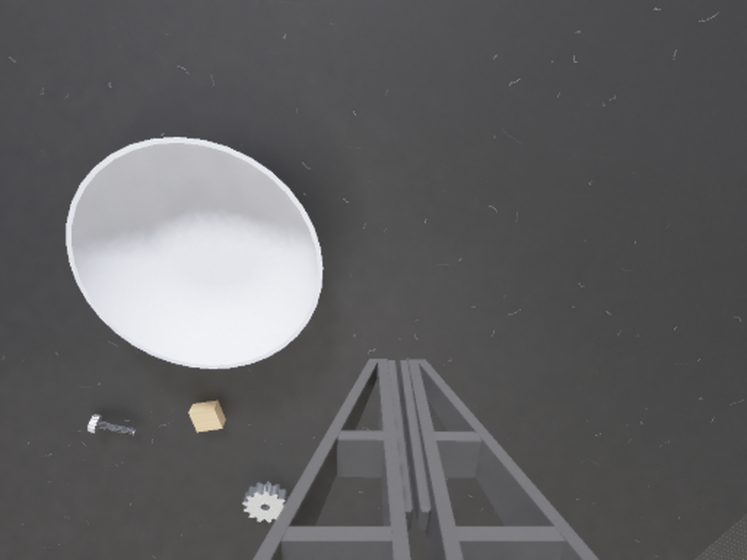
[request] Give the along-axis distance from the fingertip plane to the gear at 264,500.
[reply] about 236 mm
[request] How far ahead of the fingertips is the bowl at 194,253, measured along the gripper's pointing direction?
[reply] about 243 mm
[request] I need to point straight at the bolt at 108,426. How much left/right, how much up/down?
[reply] 220 mm left / 230 mm down
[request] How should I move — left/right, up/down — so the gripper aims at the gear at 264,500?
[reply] 97 mm left / 316 mm down
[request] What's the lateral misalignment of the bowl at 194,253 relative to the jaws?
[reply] 124 mm left
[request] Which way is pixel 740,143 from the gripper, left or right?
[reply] right
